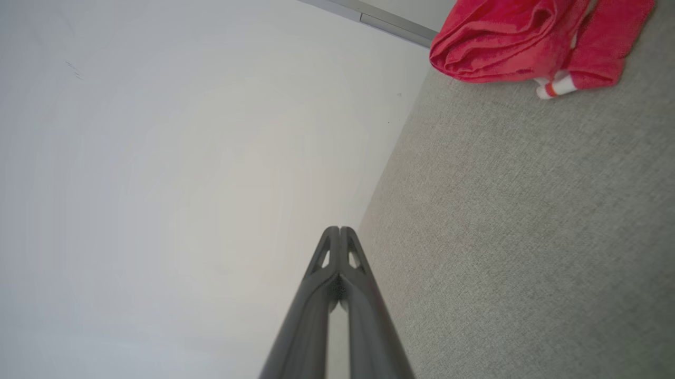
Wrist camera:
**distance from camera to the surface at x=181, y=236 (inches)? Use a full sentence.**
The surface at x=181, y=236 is at a depth of 24.6 inches.

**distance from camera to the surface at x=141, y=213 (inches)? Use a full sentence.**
The surface at x=141, y=213 is at a depth of 23.2 inches.

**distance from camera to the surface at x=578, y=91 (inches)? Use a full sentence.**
The surface at x=578, y=91 is at a depth of 5.3 inches.

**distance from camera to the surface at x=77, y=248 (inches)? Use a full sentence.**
The surface at x=77, y=248 is at a depth of 23.3 inches.

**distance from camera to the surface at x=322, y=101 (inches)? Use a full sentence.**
The surface at x=322, y=101 is at a depth of 22.0 inches.

